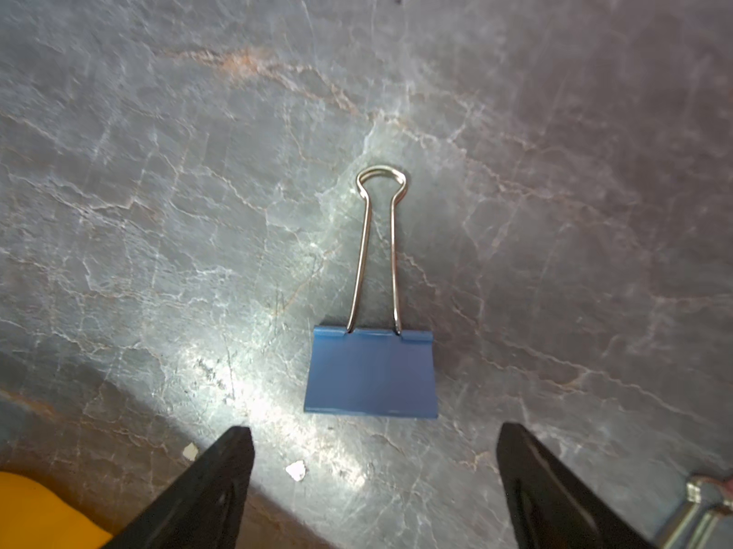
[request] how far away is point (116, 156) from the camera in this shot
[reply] Around 0.138m
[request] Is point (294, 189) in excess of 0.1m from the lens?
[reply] Yep
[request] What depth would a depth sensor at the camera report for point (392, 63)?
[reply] Around 0.133m
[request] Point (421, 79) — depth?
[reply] Around 0.133m
